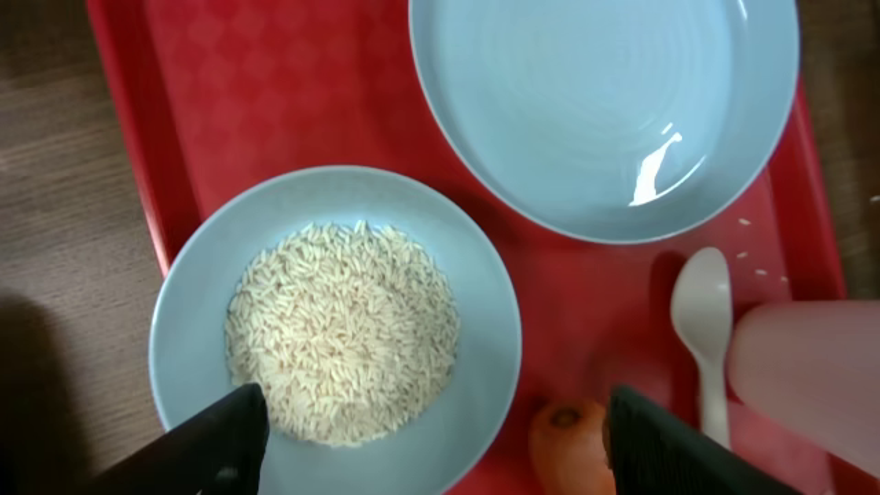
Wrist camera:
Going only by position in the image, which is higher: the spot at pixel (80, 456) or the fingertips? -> The fingertips.
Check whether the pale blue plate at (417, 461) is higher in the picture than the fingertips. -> No.
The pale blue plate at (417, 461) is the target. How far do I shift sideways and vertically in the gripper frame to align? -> Left 0.8 centimeters and down 7.0 centimeters.
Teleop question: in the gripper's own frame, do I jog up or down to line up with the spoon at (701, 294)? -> Down.
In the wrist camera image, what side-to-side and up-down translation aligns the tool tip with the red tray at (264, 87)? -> Left 7.3 centimeters and up 5.1 centimeters.
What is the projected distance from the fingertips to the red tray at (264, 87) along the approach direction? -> 12.5 centimeters.
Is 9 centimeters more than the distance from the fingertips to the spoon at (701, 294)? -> No.
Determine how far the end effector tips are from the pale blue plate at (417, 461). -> 8.2 centimeters.
